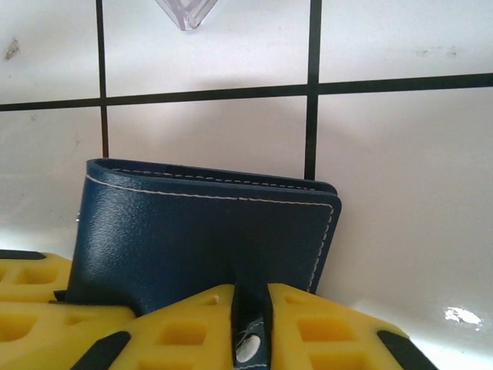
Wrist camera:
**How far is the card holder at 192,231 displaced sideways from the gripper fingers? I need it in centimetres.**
1.6 left

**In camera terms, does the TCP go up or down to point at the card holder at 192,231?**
up

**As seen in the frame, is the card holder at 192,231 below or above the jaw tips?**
above

